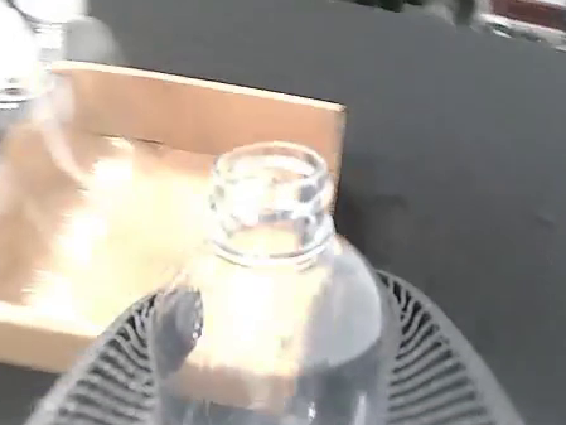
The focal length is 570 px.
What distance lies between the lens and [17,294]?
279 mm

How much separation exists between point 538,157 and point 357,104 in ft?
0.384

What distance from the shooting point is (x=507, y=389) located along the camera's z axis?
267 mm

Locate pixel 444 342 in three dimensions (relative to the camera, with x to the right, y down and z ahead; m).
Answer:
(0.028, 0.022, 0.098)

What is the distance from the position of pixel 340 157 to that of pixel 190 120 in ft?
0.296

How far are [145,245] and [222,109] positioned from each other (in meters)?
0.083

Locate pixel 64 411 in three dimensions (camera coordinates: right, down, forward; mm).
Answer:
(-32, 30, 88)

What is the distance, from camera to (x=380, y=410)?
0.090 m

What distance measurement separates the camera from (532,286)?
297 mm

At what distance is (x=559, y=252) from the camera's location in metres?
0.309

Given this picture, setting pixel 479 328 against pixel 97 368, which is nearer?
pixel 97 368

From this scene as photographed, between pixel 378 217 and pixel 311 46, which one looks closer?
pixel 378 217

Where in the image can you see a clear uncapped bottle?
(269, 309)

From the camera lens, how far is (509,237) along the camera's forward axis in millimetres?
313

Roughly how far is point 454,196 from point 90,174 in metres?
0.206

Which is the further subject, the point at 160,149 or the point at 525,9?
the point at 525,9

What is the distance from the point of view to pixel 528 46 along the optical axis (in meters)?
0.404

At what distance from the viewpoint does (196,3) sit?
42.4 centimetres
